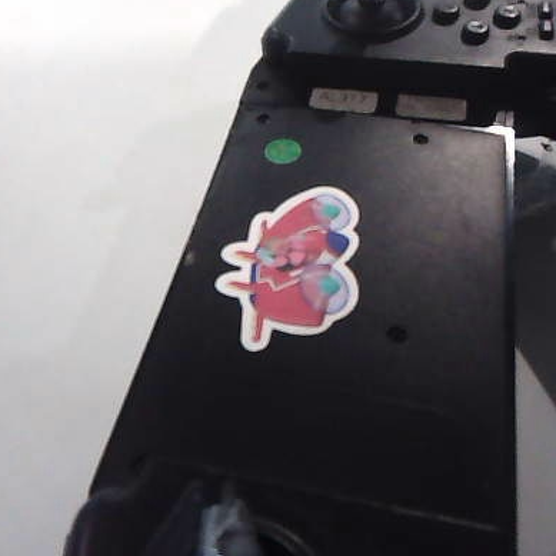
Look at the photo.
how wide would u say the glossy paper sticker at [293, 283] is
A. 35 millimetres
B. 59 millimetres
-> A.
